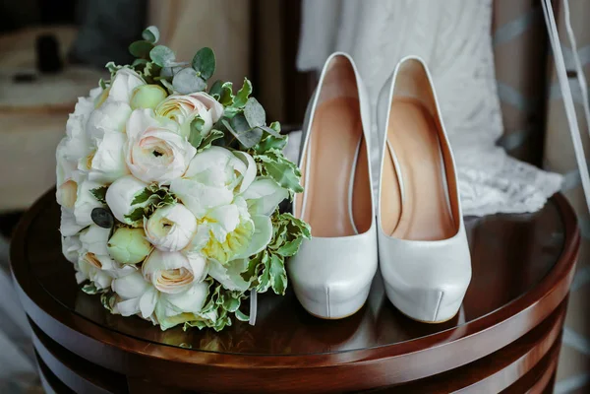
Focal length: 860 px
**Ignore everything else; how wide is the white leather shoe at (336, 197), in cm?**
Looks like 7.2cm.

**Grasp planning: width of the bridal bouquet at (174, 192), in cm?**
About 22.5cm.

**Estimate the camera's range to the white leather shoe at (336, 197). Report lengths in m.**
That's 0.839m.

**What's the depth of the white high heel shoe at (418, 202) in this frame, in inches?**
The depth is 32.5in.

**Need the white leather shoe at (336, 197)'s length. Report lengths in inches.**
10.0in or so.

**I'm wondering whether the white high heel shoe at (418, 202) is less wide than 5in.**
Yep.

